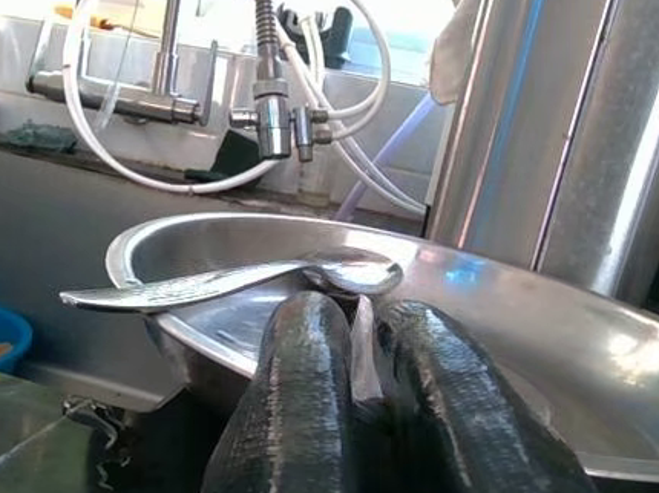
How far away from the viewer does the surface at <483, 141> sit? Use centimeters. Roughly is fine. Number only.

30

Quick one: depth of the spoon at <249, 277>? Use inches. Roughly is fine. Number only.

7

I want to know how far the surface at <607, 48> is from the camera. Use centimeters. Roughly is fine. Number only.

27

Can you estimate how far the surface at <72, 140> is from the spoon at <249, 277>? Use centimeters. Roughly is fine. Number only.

52

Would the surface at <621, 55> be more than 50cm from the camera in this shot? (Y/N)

N

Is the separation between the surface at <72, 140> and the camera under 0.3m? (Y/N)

N

